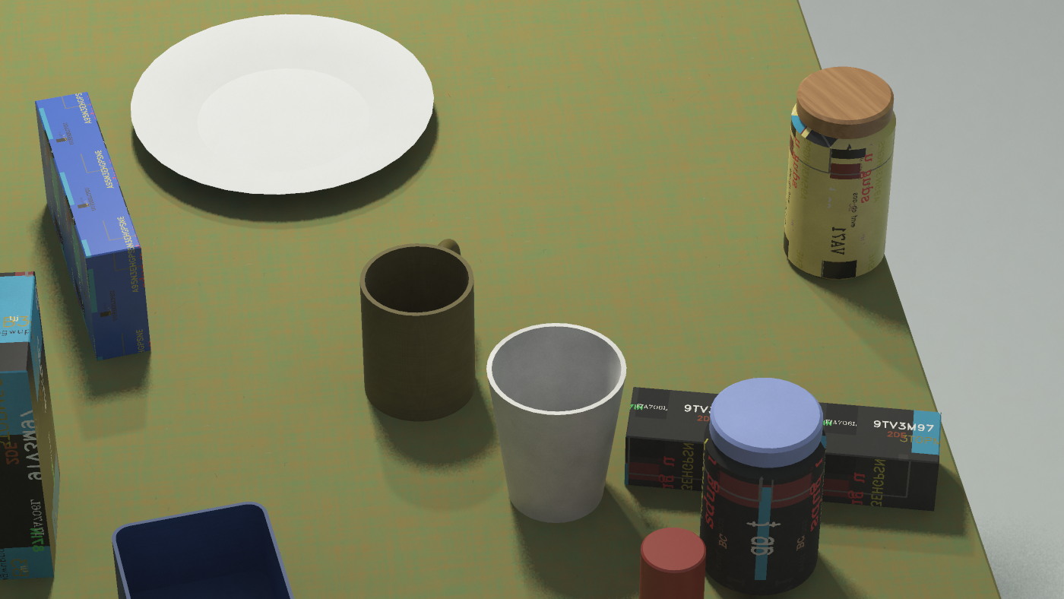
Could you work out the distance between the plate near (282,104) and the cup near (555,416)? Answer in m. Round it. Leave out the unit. 0.5
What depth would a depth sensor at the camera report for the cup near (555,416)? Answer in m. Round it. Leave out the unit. 1.9
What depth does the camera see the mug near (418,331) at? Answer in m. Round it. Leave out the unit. 2.0
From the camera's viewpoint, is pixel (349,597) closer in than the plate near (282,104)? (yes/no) Yes.
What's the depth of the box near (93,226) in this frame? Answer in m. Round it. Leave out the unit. 2.1
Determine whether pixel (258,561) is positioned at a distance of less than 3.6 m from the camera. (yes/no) Yes.
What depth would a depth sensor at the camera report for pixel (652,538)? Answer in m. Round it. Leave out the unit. 1.9
